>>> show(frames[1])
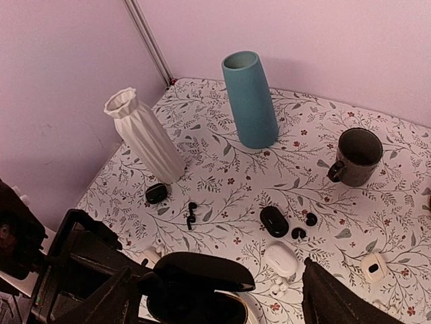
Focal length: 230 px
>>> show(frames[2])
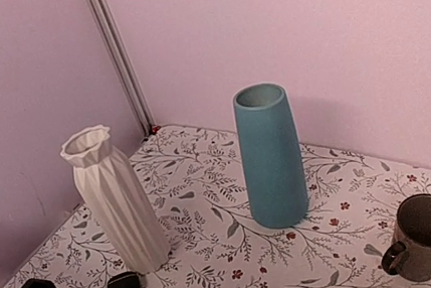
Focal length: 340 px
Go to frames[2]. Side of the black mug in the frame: right.
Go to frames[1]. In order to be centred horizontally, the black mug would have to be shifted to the left.
